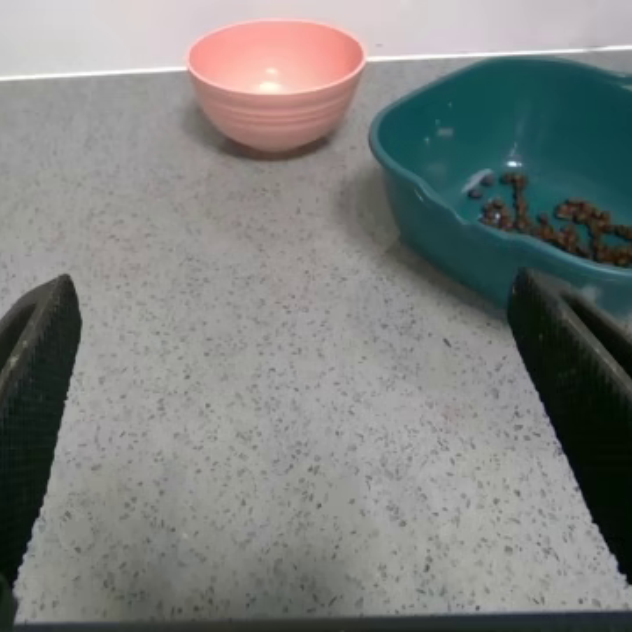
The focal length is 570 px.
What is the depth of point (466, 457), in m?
0.288
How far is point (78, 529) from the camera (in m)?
0.268
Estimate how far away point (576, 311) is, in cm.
10.4
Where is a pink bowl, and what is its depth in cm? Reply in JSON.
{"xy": [272, 67], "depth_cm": 51.8}
